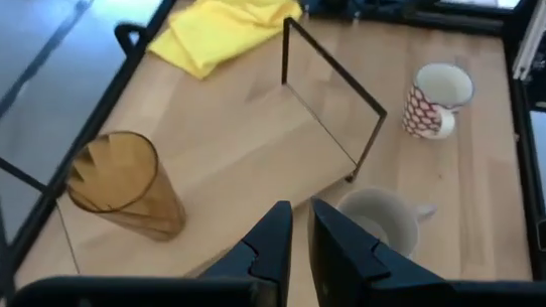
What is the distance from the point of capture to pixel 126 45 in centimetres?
70.4

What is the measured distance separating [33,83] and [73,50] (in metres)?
0.294

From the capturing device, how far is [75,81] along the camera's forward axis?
5.991ft

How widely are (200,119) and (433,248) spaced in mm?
429

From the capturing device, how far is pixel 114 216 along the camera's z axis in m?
0.305

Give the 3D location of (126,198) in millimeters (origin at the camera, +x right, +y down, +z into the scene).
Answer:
(-156, 48, 344)

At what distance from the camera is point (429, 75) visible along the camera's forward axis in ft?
1.601

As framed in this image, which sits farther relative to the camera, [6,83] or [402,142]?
[6,83]

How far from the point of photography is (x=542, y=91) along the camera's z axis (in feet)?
2.415

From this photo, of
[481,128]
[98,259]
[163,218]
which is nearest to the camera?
[163,218]

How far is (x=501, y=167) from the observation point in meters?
0.527

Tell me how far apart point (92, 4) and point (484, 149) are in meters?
2.471

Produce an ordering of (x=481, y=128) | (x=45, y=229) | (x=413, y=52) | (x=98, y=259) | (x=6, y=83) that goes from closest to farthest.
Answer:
(x=98, y=259)
(x=45, y=229)
(x=481, y=128)
(x=413, y=52)
(x=6, y=83)

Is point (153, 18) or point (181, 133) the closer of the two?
point (181, 133)

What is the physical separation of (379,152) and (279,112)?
17.9 centimetres

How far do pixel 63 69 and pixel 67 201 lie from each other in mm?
1762

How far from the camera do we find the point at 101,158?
0.333 meters

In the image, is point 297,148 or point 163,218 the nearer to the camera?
point 163,218

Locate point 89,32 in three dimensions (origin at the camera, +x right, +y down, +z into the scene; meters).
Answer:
(-1.152, -0.757, 2.036)

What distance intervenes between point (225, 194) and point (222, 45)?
0.338m

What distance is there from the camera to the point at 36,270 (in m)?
0.457

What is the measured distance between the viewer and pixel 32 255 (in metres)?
0.470

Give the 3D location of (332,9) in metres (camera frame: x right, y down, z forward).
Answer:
(0.128, -0.307, 0.701)
